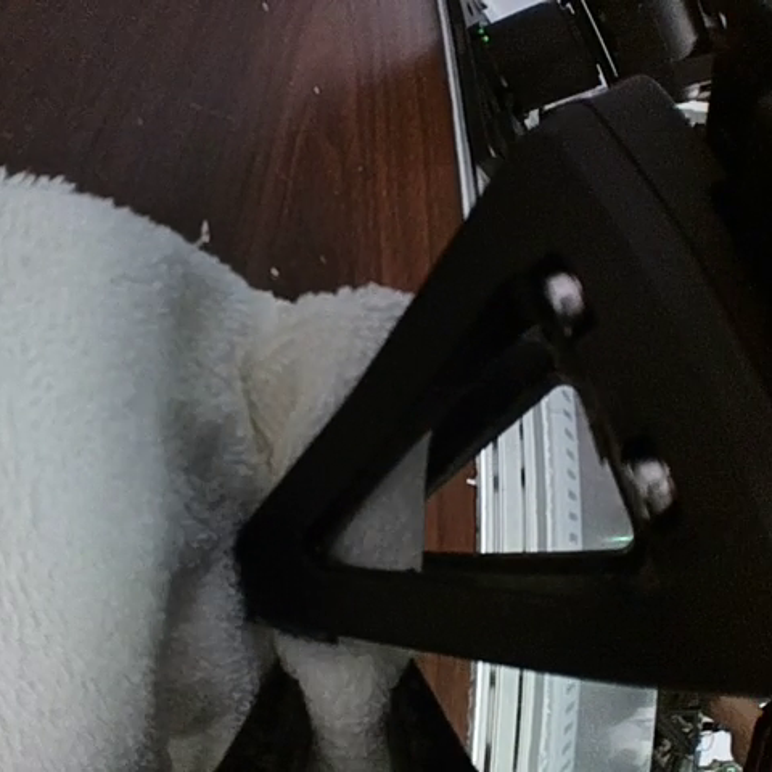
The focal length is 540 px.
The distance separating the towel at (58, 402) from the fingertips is 7.1 cm.
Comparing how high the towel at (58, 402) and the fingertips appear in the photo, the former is higher.
